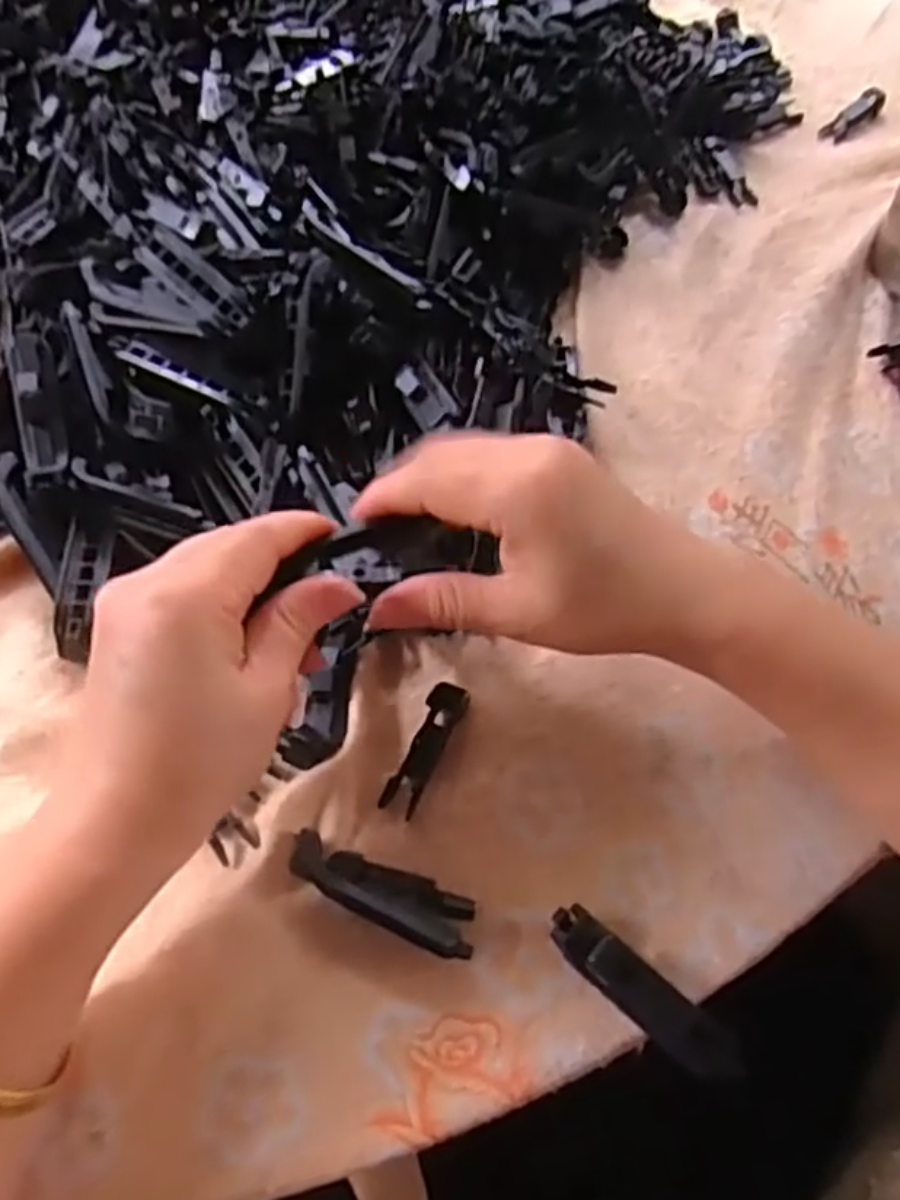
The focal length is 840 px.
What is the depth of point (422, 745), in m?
0.325
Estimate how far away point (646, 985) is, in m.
0.285
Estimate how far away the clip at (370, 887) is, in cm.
30.7
